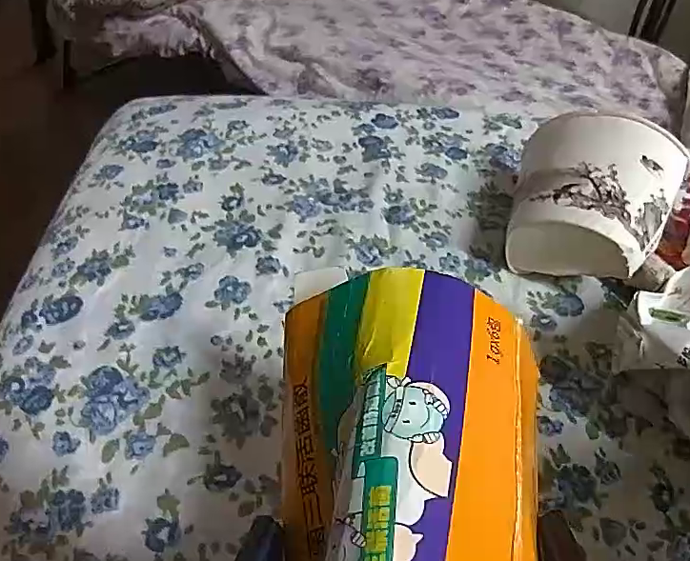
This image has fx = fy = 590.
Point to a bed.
column 179, row 267
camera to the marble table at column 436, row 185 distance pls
not in this picture
